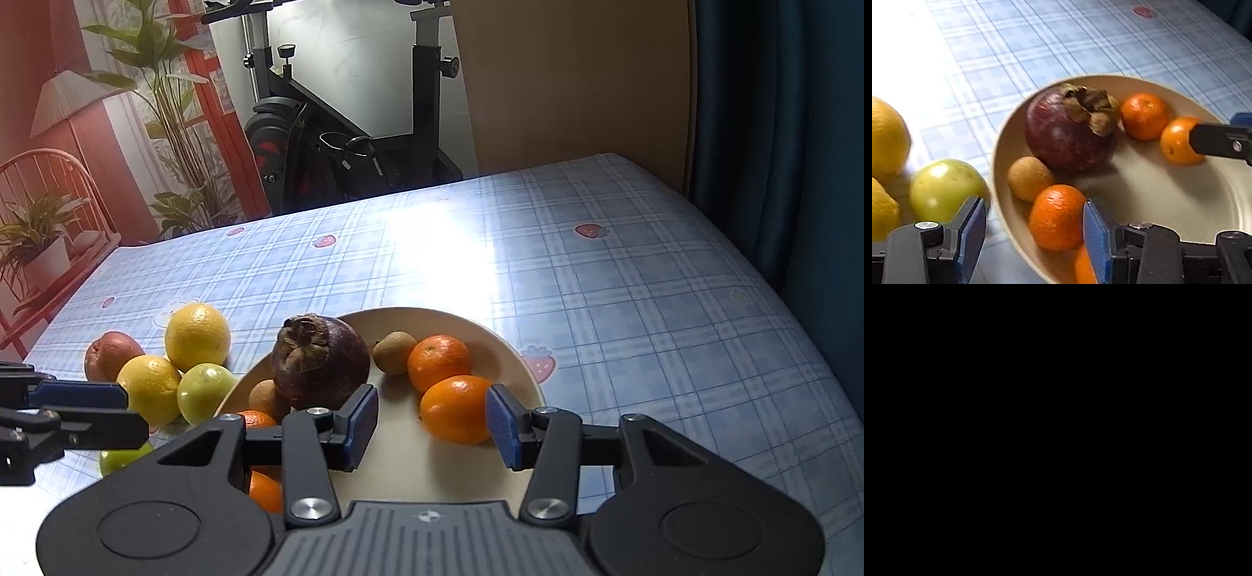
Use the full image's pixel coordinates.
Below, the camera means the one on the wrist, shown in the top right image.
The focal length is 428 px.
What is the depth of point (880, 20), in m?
0.391
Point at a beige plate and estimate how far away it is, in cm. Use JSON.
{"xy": [1188, 209], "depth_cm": 28.1}
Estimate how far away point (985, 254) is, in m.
0.240
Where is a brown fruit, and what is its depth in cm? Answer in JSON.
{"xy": [1031, 178], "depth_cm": 25.3}
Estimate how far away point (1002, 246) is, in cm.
24.5
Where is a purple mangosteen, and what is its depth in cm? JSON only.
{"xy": [1069, 131], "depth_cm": 25.4}
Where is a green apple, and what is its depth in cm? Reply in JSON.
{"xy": [946, 189], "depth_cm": 22.2}
